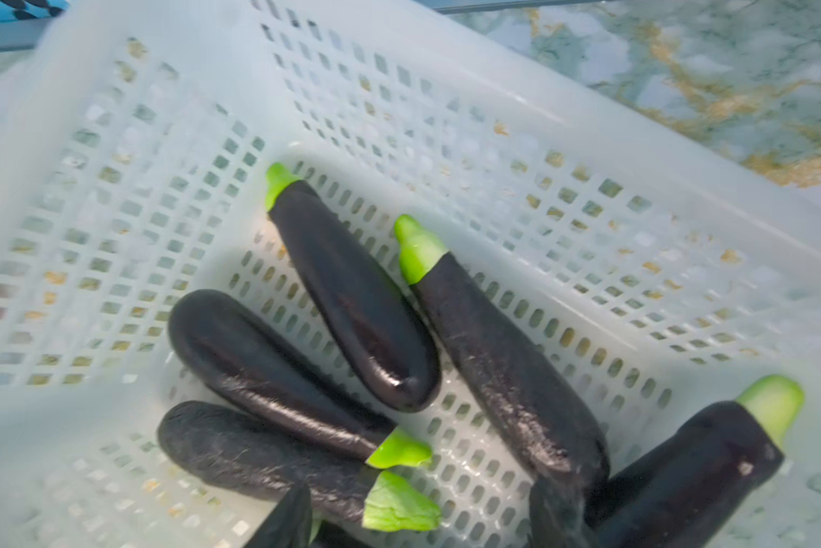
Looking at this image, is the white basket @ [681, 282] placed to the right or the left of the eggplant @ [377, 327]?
Right.

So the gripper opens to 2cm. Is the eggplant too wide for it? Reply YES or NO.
YES.

